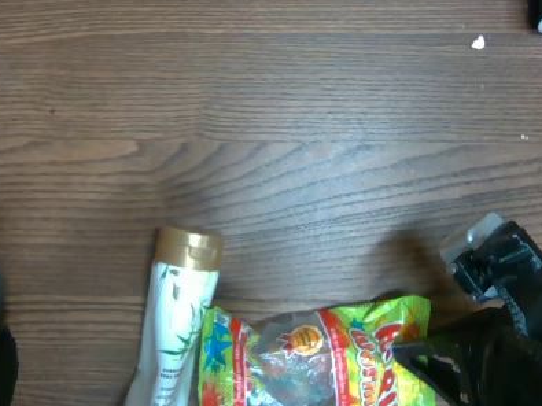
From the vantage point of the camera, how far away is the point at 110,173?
0.346 meters

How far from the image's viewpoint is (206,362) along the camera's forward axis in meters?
0.317

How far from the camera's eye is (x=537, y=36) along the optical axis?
37.4 cm

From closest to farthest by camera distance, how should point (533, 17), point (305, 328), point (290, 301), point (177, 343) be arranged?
1. point (177, 343)
2. point (305, 328)
3. point (290, 301)
4. point (533, 17)

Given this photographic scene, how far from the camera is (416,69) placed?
36.7 centimetres

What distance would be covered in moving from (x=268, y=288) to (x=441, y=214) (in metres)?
0.150

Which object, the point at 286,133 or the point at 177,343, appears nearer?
the point at 177,343

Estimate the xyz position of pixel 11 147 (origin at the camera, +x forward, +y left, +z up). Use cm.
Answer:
(34.1, 20.7, 4.4)

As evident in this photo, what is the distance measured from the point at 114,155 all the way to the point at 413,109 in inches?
9.57

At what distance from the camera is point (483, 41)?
0.371 meters

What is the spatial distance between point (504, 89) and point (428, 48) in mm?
70

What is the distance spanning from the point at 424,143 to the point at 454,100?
43mm

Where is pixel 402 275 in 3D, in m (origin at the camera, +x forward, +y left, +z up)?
(0.359, -0.103, -0.057)

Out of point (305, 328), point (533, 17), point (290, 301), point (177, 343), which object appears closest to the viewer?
point (177, 343)

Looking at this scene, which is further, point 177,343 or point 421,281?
point 421,281

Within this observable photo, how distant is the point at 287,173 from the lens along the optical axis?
35.6 centimetres

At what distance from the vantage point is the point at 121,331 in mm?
342

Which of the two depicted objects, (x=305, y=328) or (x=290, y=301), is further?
(x=290, y=301)

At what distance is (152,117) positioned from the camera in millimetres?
350

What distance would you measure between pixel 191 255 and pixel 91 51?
0.189 metres

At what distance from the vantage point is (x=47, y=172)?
13.49 inches

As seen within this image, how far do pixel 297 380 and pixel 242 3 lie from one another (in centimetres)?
29.3

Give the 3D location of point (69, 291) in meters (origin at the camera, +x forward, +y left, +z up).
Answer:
(0.340, 0.158, -0.069)
